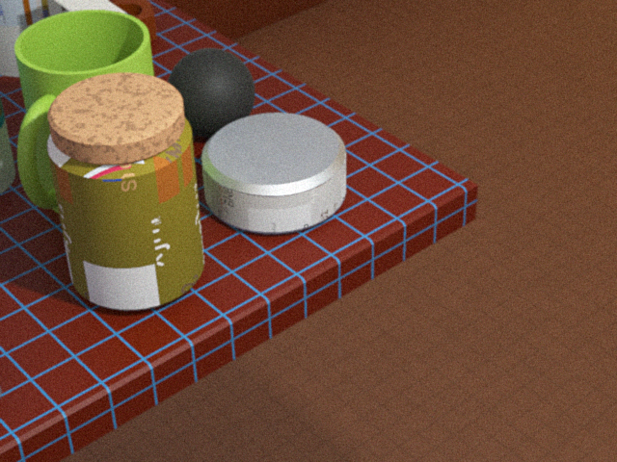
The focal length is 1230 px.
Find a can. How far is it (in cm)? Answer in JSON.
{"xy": [274, 173], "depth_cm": 70.1}
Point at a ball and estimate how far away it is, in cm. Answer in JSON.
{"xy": [213, 89], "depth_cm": 75.7}
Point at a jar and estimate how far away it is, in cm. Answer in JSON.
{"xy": [126, 190], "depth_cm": 60.7}
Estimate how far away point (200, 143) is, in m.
0.79
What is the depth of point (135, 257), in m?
0.63
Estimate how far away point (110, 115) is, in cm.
61.2
